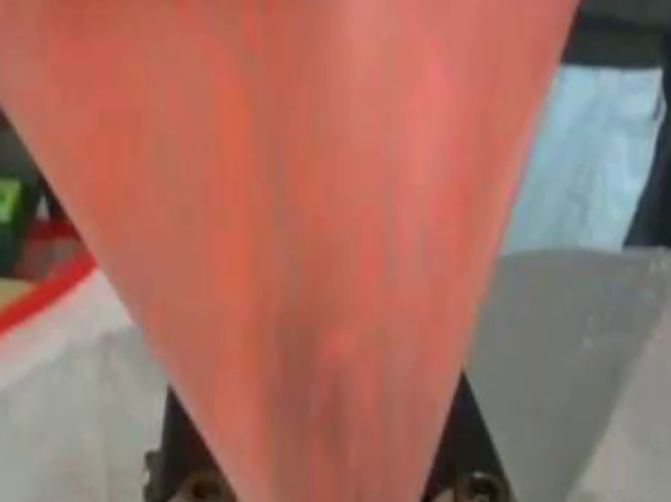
(1) how far is it the surface at <546, 230> to the surface at <649, 85>
Report lengths in centimeters.
Solution: Approx. 15.2 centimeters.
(2) What is the depth value of the surface at <6, 178> in centimeters?
Solution: Approx. 107.4 centimeters.
(3) How much distance separates the camera from the surface at <546, 230> in centimeters?
Solution: Approx. 87.1 centimeters.
(4) What's the depth to the surface at <649, 85> in centimeters?
Solution: Approx. 81.4 centimeters.
(5) What depth does the camera see the surface at <583, 213> at in centimeters?
Solution: Approx. 86.3 centimeters.
(6) Please compute the straight-line distance between the surface at <6, 178> and the surface at <583, 213>. Report lengths in centimeters.
Solution: Approx. 81.7 centimeters.
